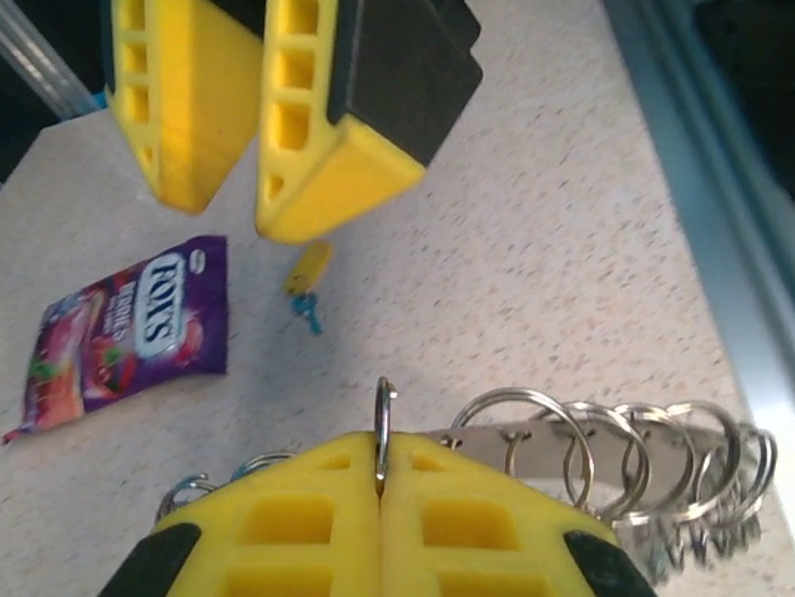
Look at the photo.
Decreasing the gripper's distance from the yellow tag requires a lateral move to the left.
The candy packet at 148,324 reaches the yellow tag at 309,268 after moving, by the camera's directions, 0.109 m right, 0.038 m up and 0.016 m forward.
